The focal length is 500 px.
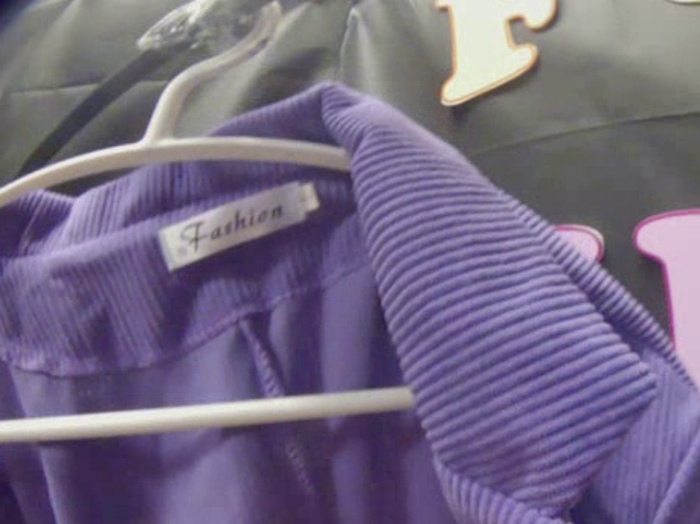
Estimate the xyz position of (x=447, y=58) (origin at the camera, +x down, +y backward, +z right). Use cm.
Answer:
(-38.7, -75.3, 11.3)

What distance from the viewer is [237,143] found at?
16.3cm

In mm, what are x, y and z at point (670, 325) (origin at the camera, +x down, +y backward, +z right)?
(64, -410, 320)

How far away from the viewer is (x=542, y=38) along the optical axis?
61.4 cm

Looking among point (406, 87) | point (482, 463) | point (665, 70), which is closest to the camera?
point (482, 463)

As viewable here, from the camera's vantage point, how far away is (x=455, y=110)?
69.9 cm

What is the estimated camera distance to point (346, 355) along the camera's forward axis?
0.15 m

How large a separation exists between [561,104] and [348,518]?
22.86 inches

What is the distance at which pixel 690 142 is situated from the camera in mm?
411

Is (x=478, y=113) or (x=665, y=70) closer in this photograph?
(x=665, y=70)

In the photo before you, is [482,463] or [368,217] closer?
[482,463]

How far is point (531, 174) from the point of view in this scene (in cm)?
56.5

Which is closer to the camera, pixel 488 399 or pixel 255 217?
pixel 488 399

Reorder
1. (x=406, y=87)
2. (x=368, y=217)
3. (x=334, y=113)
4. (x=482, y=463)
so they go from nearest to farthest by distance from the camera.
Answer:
(x=482, y=463) < (x=368, y=217) < (x=334, y=113) < (x=406, y=87)

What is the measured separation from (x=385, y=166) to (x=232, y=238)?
58 millimetres

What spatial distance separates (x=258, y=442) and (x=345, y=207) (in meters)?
0.09

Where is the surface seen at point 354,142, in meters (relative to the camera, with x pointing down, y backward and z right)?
(-0.041, -0.149, -0.002)

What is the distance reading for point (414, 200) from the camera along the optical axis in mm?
131

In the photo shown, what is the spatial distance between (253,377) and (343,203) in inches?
2.72

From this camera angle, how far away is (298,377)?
0.15 metres

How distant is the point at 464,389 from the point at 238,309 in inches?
3.33

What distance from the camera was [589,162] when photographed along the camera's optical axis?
0.50 meters

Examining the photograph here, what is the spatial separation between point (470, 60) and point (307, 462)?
730 millimetres
